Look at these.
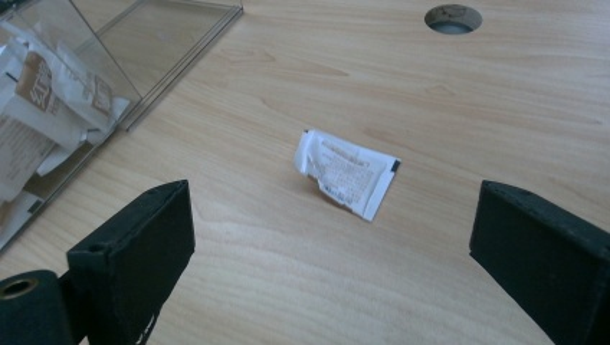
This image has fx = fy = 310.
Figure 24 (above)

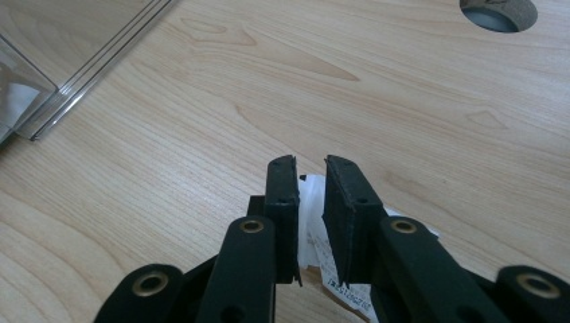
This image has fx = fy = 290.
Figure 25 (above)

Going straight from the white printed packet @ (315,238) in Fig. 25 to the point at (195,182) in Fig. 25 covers 7.3 cm.
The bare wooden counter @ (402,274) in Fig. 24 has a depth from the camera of 17.0 cm.
